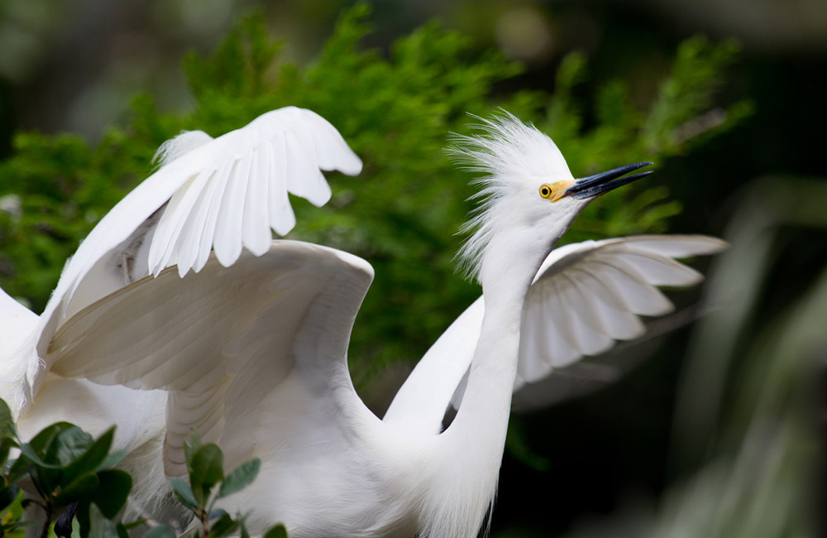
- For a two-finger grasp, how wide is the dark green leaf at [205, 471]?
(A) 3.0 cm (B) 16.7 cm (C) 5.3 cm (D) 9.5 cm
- (A) 3.0 cm
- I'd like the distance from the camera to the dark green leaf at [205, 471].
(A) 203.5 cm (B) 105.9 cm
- (B) 105.9 cm
